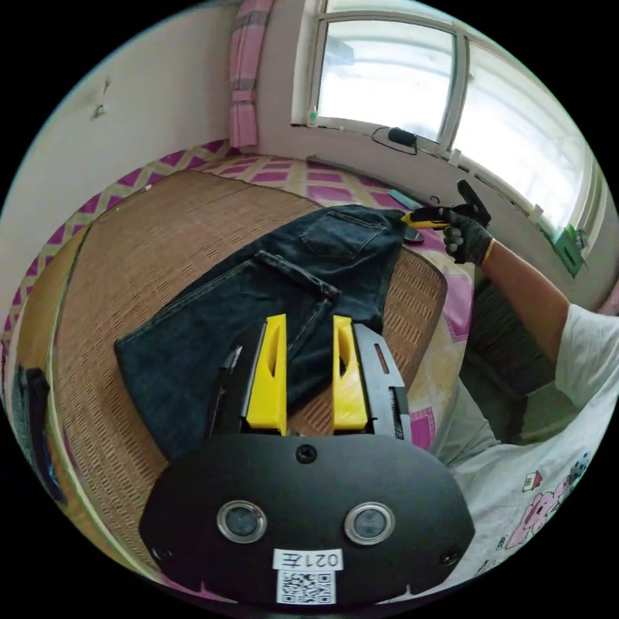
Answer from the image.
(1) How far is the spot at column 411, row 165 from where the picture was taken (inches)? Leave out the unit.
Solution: 27.8
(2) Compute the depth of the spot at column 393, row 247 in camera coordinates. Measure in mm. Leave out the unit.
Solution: 372
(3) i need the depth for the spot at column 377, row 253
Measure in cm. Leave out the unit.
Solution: 35.3
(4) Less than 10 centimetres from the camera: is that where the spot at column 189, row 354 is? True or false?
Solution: false
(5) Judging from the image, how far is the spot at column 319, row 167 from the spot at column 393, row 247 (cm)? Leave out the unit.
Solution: 94.7
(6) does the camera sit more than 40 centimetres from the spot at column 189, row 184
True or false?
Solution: true
